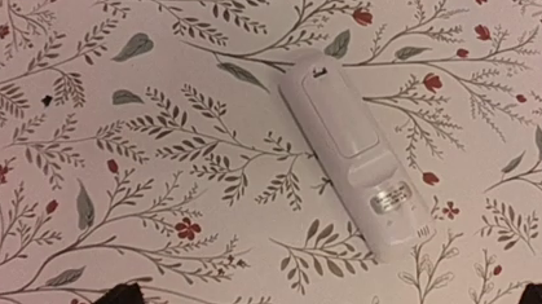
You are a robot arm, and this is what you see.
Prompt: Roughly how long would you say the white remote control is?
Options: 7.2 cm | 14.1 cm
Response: 14.1 cm

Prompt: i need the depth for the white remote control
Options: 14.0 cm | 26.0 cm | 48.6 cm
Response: 26.0 cm

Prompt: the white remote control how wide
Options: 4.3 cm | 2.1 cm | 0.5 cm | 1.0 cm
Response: 4.3 cm

